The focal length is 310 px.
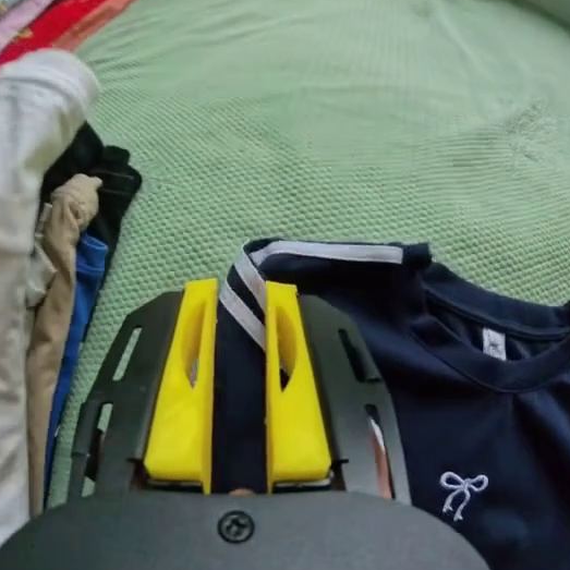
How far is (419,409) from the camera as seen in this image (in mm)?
204

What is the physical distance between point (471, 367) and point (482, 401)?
0.03 meters

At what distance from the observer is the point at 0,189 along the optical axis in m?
0.11

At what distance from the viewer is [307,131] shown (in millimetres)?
293

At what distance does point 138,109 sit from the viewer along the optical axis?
12.84 inches

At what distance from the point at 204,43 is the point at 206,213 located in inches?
13.20

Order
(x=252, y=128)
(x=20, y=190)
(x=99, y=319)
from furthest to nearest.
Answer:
1. (x=252, y=128)
2. (x=99, y=319)
3. (x=20, y=190)

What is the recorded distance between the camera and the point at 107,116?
32.9cm

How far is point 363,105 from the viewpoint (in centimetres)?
30.8

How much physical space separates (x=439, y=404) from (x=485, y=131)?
31.0 cm

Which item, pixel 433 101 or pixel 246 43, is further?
pixel 246 43

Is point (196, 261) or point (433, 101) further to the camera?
point (433, 101)

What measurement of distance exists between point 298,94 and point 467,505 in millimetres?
428

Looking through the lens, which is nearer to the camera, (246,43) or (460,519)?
(460,519)

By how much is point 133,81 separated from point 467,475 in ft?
1.95

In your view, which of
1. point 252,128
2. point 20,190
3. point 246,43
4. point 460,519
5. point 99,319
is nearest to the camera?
point 20,190

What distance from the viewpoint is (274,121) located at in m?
0.30

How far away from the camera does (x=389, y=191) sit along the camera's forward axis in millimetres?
265

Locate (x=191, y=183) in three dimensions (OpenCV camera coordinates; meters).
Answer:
(-0.088, -0.098, 0.275)

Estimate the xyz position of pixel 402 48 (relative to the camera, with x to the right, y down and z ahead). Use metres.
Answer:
(0.184, -0.347, 0.361)

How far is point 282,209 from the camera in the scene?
10.30 inches

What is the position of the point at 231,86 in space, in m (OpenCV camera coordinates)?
(-0.059, -0.244, 0.328)

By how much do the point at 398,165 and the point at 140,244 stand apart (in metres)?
0.26
